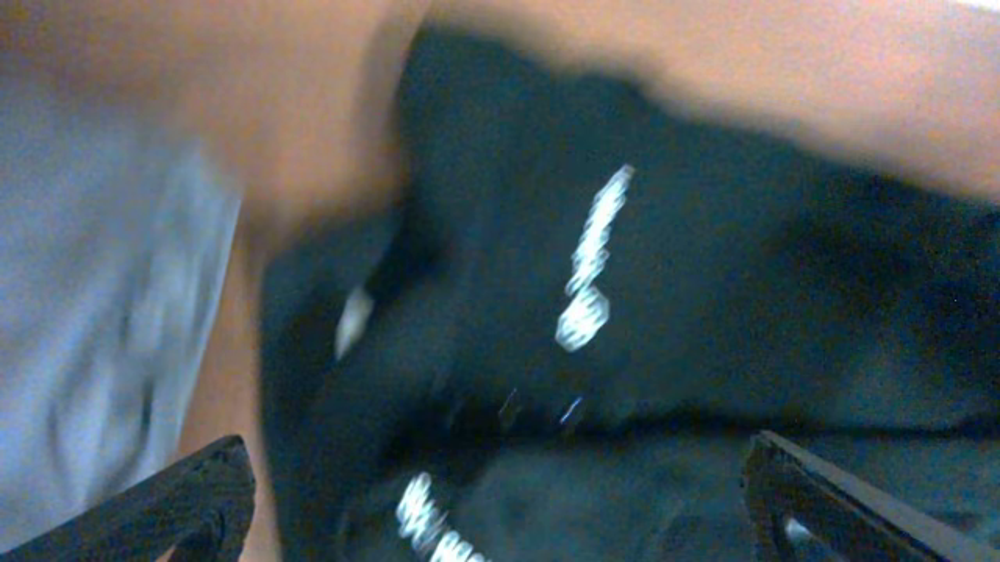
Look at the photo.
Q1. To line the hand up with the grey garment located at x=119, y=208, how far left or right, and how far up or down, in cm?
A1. Left: 14.9 cm / up: 1.2 cm.

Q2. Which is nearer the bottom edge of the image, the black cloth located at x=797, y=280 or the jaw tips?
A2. The jaw tips.

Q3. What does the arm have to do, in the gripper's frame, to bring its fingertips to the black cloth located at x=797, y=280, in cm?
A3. Right: 20.8 cm / down: 8.2 cm / forward: 24.8 cm.

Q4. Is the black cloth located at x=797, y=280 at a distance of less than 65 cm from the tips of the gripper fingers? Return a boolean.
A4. True

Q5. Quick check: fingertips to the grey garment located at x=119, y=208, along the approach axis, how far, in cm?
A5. Roughly 11.9 cm.

